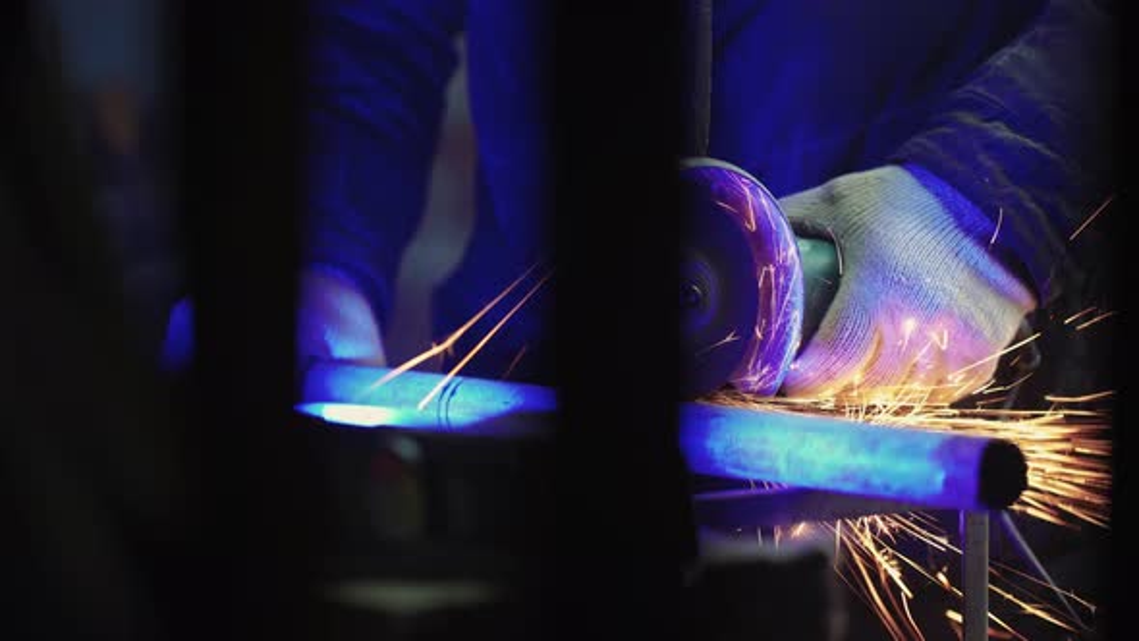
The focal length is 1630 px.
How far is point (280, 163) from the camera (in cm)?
93.1
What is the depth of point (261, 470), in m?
0.915
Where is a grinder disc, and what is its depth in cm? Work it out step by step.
Position in the image: (736, 282)
Edge pixels: (726, 163), (748, 392)
Span in the image = √((748 - 726)² + (392 - 163)²) = 230 px
True span ≈ 12.0 cm
Distance = focal length · true span / span in the image = 1630 · 12.0 / 230 = 85.0 cm
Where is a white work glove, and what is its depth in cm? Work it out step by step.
Position in the image: (904, 294)
Edge pixels: (867, 172), (935, 400)
Span in the image = √((935 - 867)² + (400 - 172)²) = 238 px
True span ≈ 13.8 cm
Distance = focal length · true span / span in the image = 1630 · 13.8 / 238 = 94.5 cm
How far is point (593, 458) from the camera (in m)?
0.860
